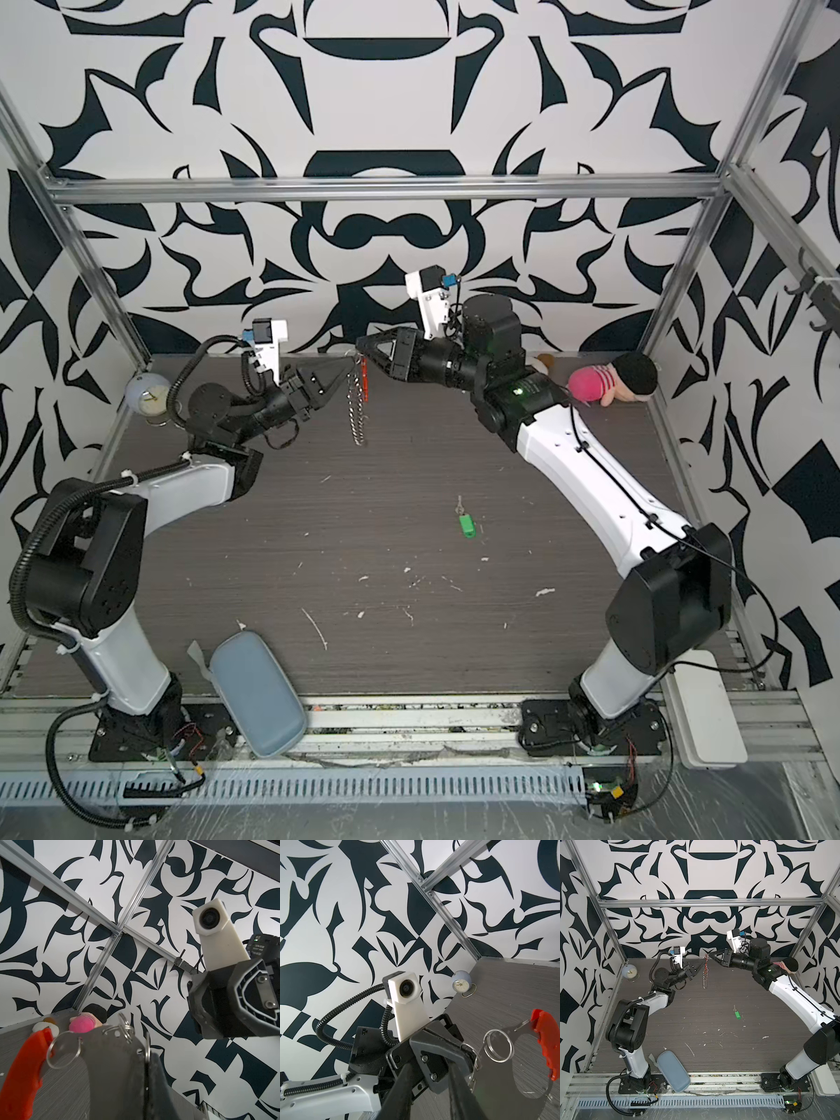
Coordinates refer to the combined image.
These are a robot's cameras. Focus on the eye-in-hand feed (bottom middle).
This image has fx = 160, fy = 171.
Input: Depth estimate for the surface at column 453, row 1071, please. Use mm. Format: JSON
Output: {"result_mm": 80}
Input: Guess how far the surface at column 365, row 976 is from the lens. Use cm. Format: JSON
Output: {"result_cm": 64.9}
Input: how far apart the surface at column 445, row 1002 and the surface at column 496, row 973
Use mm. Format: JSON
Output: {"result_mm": 295}
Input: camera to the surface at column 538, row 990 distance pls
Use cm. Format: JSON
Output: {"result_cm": 45.5}
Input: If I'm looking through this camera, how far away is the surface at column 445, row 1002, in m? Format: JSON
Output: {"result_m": 0.815}
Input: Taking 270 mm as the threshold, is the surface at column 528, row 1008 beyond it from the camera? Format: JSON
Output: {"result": true}
